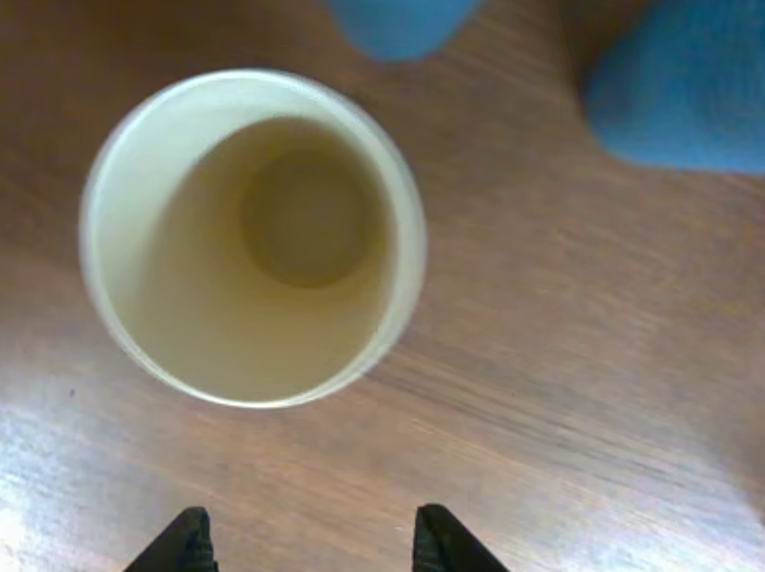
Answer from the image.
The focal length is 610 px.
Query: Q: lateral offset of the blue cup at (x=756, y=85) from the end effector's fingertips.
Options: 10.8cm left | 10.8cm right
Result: 10.8cm right
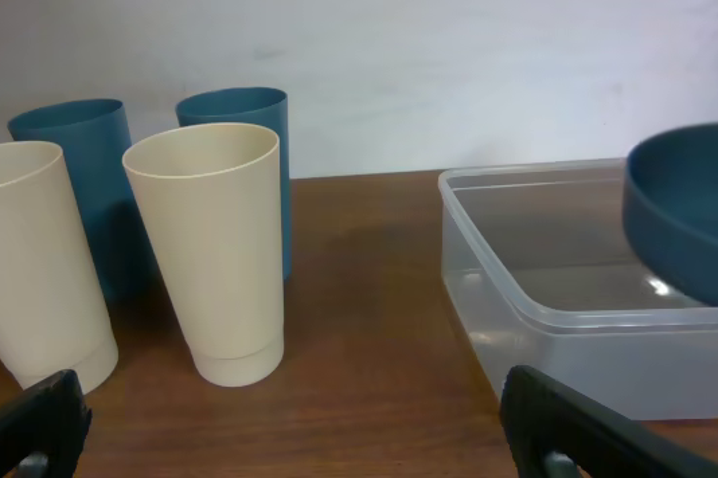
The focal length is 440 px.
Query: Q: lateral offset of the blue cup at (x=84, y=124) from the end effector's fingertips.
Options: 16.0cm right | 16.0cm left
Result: 16.0cm left
